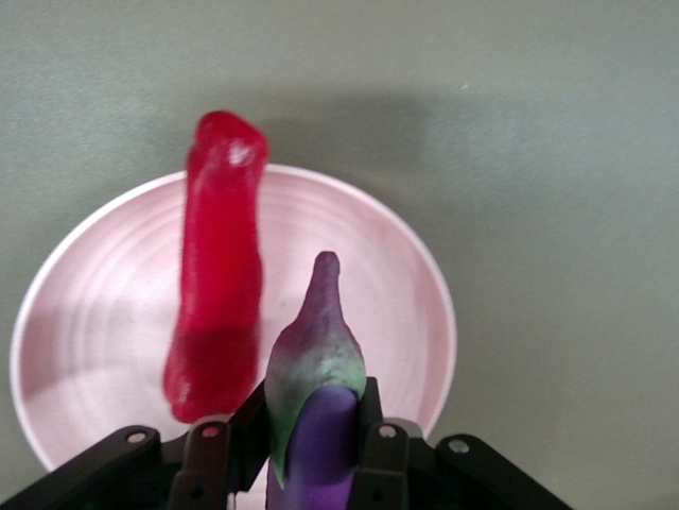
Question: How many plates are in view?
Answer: There is one plate in view.

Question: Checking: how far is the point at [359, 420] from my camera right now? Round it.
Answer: Roughly 13 centimetres

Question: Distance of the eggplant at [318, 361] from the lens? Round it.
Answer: Roughly 13 centimetres

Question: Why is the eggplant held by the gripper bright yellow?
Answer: The eggplant in the gripper isn't yellow; it is purple with some green near the stem.

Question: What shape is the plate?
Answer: Round

